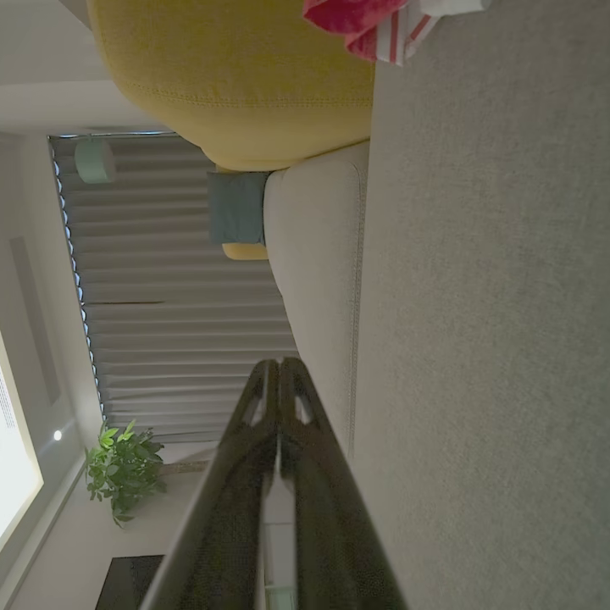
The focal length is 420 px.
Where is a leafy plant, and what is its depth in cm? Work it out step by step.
Location: (123, 460)
Edge pixels: (99, 438), (147, 496)
Size in the image = sqrt((147 - 99)**2 + (496 - 438)**2) = 75 px
Actual size ~ 65.4 cm
Distance from the camera = focal length * actual size / size in the image = 420 * 65.4 / 75 = 366.2 cm
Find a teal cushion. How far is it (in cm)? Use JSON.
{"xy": [228, 227], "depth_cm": 282.2}
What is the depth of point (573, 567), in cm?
14.9
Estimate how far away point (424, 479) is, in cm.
26.2
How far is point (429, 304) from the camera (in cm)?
24.3
